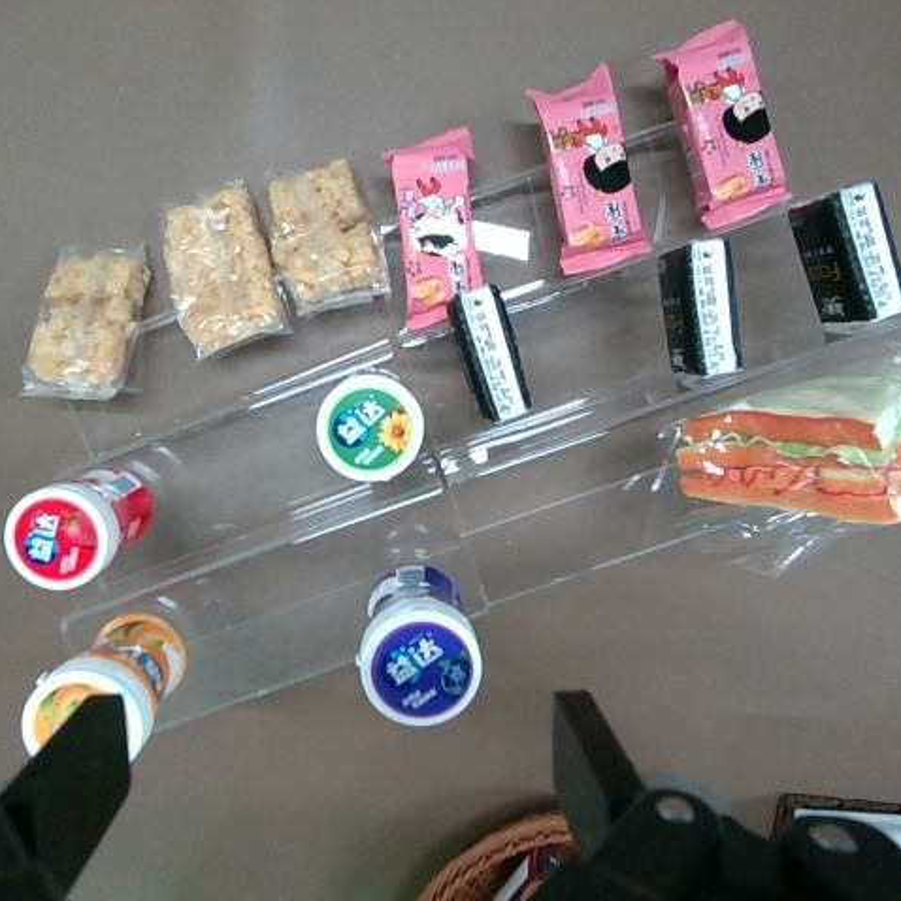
If the picture were rotated 90 degrees to the right, would the green gum sit above or below the red-capped bottle near <76, 528>?
Below
Would the left-right distance between the green gum and the red-capped bottle near <76, 528> start shrinking if the green gum rolled toward the right of the picture?
No
